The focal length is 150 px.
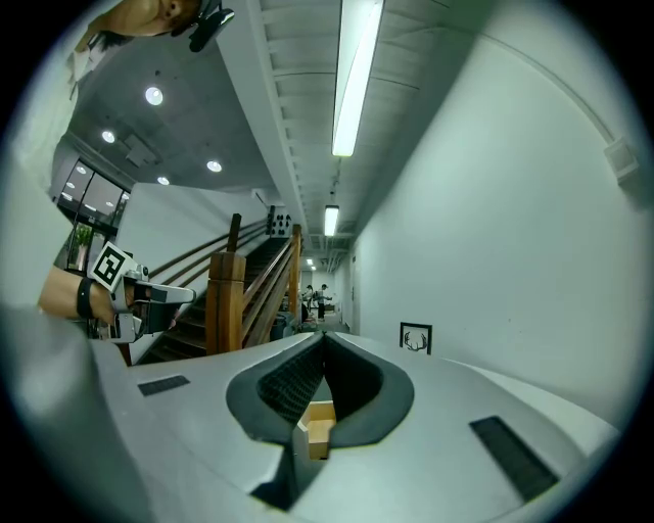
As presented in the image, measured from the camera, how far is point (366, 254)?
103.30 inches

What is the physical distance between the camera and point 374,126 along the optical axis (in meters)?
1.201

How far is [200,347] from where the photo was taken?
48.60 inches

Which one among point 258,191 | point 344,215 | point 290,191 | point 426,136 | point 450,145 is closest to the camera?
point 450,145

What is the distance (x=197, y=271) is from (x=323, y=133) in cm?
254.9

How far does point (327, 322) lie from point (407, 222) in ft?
12.374

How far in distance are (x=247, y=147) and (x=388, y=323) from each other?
2.955m

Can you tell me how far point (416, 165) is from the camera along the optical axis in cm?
102.2

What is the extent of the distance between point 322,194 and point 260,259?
211.8 centimetres

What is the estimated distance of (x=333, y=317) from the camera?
4.439 m

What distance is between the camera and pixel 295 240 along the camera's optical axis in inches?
116.75

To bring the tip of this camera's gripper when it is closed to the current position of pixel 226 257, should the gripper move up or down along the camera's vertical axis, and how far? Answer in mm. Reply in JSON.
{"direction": "up", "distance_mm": 54}

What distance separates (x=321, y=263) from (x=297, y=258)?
139.7 cm

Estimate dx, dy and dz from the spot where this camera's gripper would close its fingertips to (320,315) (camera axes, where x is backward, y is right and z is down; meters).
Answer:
(-3.987, -0.155, 1.520)

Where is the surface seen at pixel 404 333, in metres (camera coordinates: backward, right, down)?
(-0.656, 0.376, 0.365)

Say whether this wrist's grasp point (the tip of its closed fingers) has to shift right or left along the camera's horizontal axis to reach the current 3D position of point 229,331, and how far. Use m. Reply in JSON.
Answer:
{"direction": "left", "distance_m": 0.512}

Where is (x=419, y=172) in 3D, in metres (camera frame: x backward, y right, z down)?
(-0.995, 0.720, -0.664)

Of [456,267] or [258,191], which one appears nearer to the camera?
[456,267]

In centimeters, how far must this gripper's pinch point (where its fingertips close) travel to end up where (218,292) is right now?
87.3

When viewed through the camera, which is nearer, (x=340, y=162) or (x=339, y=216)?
(x=340, y=162)

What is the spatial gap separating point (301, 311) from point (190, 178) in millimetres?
3507

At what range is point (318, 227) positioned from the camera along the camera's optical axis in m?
3.749

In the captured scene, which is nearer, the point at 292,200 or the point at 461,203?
the point at 461,203

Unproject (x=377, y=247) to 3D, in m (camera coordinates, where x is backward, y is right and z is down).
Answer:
(-2.055, 0.705, -0.142)

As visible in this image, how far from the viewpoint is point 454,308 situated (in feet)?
2.210

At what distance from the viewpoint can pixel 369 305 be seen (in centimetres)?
233.4

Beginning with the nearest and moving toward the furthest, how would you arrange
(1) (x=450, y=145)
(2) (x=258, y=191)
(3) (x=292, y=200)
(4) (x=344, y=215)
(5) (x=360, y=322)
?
(1) (x=450, y=145)
(3) (x=292, y=200)
(5) (x=360, y=322)
(4) (x=344, y=215)
(2) (x=258, y=191)
